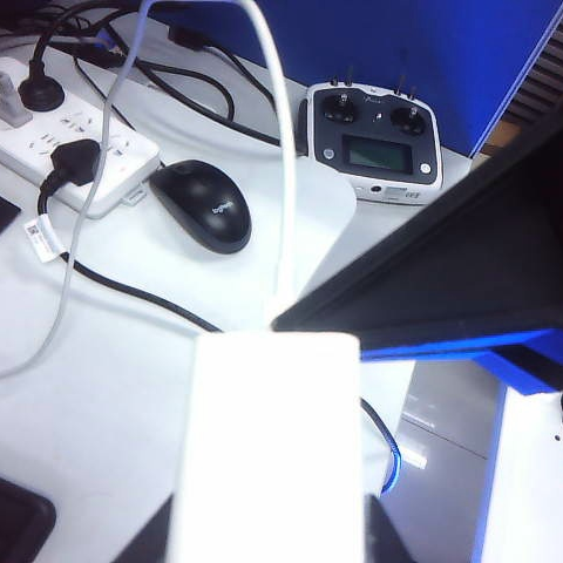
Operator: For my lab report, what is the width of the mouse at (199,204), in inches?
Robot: 2.4 in.
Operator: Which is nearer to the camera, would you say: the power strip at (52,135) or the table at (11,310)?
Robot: The table.
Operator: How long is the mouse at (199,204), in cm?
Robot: 10.1 cm.
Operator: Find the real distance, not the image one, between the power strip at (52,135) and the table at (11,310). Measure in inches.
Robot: 6.5 in.
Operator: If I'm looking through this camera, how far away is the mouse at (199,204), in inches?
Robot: 18.2 in.
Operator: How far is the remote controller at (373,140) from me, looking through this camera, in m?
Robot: 0.635 m.
